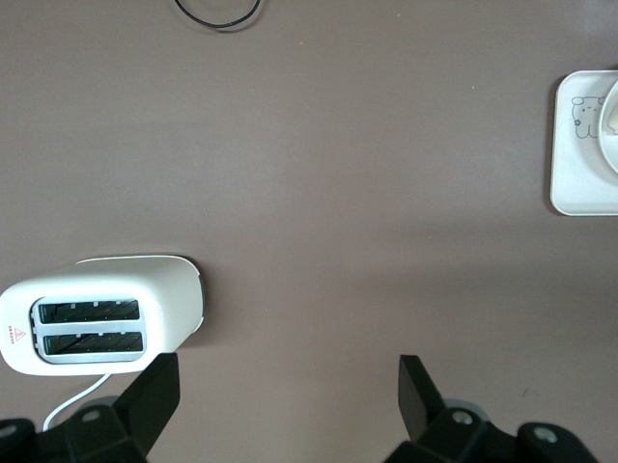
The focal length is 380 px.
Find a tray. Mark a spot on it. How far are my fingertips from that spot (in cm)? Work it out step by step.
Where the fingertips would meet: at (288, 377), depth ≈ 16.4 cm
Tray: at (584, 182), depth ≈ 59.1 cm
Forward = object depth − fingertip depth = 59.1 − 16.4 = 42.7 cm
Right of the fingertips ≈ 44.5 cm
Down from the fingertips ≈ -14.7 cm
Straight-line distance = √(forward² + right² + down²) = √(42.7² + 44.5² + (-14.7)²) = 63.4 cm
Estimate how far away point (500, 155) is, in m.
0.593
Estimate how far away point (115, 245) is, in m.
0.618
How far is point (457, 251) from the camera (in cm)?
60.9
